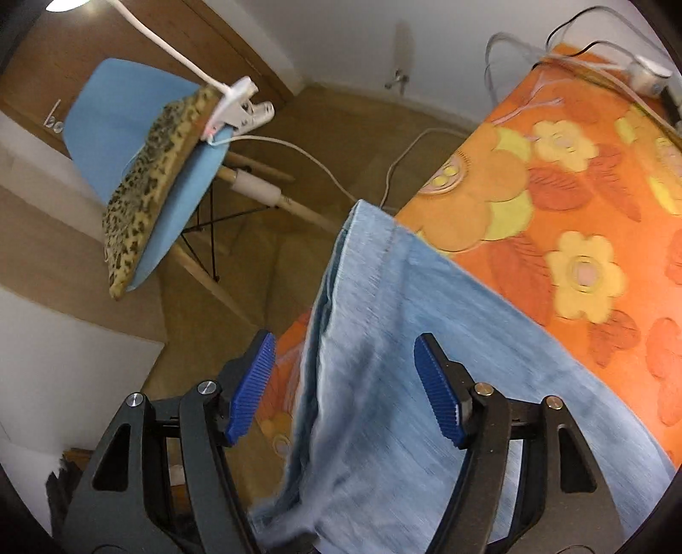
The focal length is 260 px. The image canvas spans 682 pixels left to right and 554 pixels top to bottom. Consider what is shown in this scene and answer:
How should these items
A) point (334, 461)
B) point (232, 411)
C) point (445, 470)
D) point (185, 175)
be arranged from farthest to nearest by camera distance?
point (185, 175), point (334, 461), point (445, 470), point (232, 411)

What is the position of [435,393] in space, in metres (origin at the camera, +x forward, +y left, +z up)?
(0.086, -0.034, -0.046)

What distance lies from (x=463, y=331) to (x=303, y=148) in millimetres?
940

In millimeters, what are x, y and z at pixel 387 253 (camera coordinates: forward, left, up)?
(176, -30, 10)

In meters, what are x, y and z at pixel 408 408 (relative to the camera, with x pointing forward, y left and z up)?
(0.140, -0.039, -0.084)

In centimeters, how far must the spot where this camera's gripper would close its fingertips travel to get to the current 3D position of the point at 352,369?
3.6

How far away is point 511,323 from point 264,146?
47.12 inches

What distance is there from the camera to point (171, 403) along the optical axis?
69 millimetres

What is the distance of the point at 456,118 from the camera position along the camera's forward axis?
2.015 ft

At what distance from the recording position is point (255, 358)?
0.091m

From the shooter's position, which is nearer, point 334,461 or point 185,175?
point 334,461

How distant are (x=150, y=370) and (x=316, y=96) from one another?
59.09 inches

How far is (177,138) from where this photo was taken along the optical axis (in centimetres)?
26.9

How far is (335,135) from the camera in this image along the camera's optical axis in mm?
853

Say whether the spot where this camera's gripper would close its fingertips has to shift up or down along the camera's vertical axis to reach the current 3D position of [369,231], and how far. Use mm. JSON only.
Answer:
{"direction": "up", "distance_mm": 63}

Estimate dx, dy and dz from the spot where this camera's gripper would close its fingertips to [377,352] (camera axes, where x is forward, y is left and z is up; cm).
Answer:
(2.9, -2.1, -1.5)

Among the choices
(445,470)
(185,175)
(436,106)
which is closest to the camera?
(445,470)

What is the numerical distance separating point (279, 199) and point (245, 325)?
1.422 ft

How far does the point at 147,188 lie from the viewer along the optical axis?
0.933 ft

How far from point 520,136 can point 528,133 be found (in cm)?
1.0

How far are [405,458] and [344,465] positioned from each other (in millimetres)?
40

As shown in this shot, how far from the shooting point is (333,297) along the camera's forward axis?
168 millimetres

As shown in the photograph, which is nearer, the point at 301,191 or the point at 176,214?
the point at 176,214

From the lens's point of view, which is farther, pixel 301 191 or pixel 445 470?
pixel 301 191

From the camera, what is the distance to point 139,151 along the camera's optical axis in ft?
1.514

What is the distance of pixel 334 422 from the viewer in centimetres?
14.5

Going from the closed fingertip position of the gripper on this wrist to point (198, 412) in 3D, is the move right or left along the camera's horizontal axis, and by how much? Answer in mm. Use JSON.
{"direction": "left", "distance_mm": 43}
